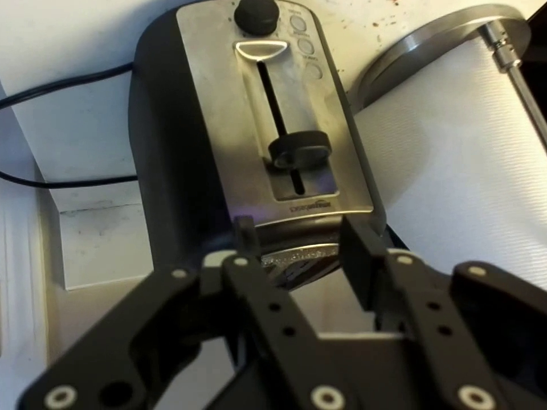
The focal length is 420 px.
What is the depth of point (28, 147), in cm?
62.7
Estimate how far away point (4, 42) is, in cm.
29.8
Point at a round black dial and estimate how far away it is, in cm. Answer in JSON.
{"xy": [257, 16], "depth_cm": 26.7}
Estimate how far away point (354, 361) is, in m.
0.088
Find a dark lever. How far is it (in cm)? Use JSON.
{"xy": [301, 149], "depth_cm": 22.7}
